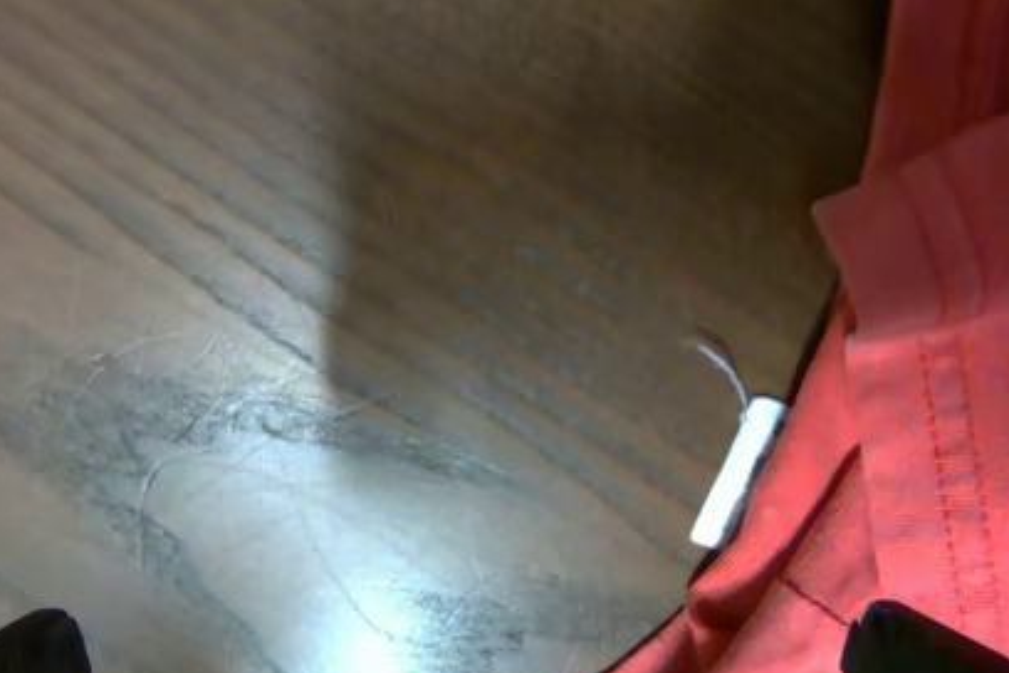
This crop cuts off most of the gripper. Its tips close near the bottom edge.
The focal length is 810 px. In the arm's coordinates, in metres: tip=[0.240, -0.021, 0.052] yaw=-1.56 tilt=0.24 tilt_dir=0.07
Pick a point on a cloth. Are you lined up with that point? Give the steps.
Cloth: at (1007, 486)
Where the gripper would land: (466, 465)
Offset right in the picture: about 0.099 m
Offset up in the picture: about 0.002 m
Picture right, in the arm's axes = (cos(yaw), sin(yaw)) = (cos(-1.56), sin(-1.56)) = (0.011, -1.000)
Picture up, in the arm's axes = (-sin(yaw), cos(yaw)) = (1.000, 0.011)
Move = offset right * picture right + offset up * picture up = 0.099 * (0.011, -1.000) + 0.002 * (1.000, 0.011) = (0.003, -0.099) m
Goal = tip + move = (0.240, -0.021) + (0.003, -0.099) = (0.243, -0.120) m
Length of the move = sqrt(0.003^2 + (-0.099)^2) = 0.099 m
Lined up (within 0.02 m)? 0.099 >= 0.02, so no
